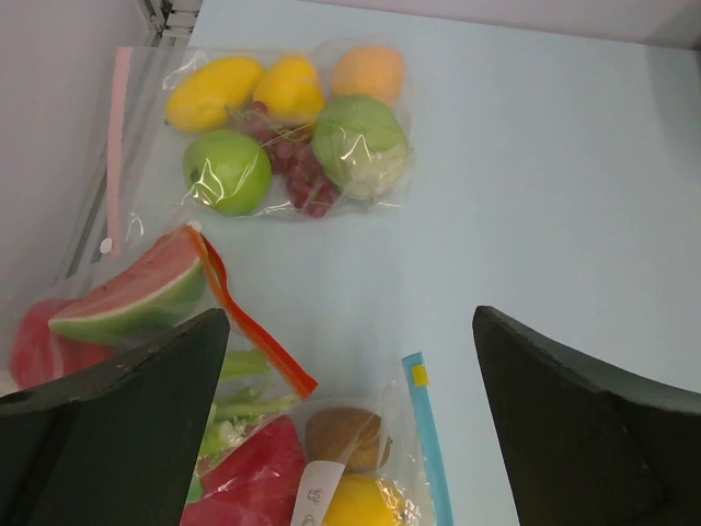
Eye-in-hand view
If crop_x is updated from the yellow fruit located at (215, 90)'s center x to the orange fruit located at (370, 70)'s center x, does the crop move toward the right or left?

right

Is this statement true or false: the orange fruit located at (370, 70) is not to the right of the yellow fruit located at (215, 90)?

false

